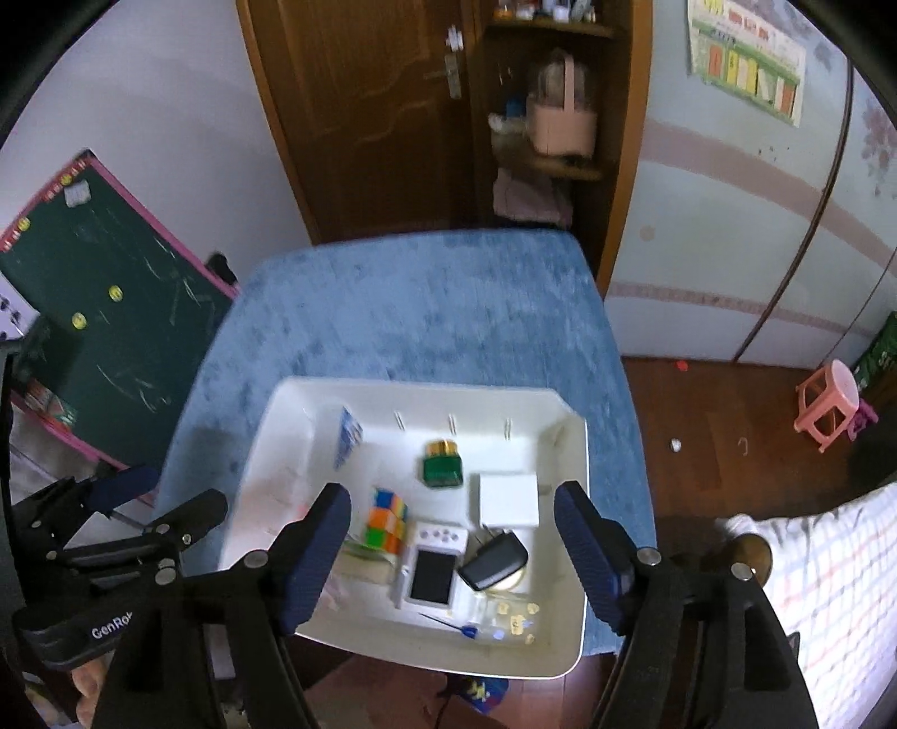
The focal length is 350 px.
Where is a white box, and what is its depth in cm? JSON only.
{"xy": [509, 498], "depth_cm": 30.3}
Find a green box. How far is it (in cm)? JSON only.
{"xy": [442, 465], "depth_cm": 31.9}
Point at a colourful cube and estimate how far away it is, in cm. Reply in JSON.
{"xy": [384, 518], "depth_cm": 27.8}
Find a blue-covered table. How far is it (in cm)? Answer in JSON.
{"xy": [404, 313], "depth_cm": 48.4}
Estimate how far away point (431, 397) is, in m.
0.324
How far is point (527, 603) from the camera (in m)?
0.273
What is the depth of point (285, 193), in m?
1.200
